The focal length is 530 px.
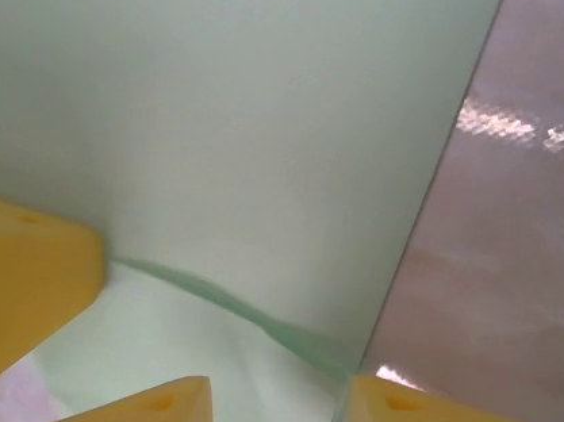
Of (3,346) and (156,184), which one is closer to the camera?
(3,346)

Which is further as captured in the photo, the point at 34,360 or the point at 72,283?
the point at 34,360

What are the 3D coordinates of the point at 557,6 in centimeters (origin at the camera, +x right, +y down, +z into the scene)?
(4.4, -3.2, 8.3)

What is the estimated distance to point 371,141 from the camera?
102 mm

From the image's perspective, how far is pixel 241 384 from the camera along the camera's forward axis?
5.02 inches

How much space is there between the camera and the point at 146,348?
0.472ft

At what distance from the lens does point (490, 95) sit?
0.09 m

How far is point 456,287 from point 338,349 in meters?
0.03

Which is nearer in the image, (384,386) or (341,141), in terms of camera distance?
(384,386)

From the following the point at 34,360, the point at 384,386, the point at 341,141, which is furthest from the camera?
the point at 34,360

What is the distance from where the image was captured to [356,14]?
0.10 metres

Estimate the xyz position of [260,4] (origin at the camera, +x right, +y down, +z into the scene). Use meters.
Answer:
(-0.005, -0.044, 0.111)

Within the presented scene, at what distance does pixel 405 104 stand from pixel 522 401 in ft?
0.19

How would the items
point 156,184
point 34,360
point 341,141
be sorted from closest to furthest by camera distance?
point 341,141 → point 156,184 → point 34,360

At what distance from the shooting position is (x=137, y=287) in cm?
14.3

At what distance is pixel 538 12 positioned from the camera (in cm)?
8.5

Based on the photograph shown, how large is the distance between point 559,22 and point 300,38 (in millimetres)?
47

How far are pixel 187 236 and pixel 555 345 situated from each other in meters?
0.08

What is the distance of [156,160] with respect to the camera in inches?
5.21

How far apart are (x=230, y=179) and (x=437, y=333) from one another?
5.5 centimetres

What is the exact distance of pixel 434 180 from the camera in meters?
0.10

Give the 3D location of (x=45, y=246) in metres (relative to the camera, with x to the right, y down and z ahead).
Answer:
(-0.045, 0.007, 0.101)

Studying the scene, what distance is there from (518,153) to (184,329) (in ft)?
0.29
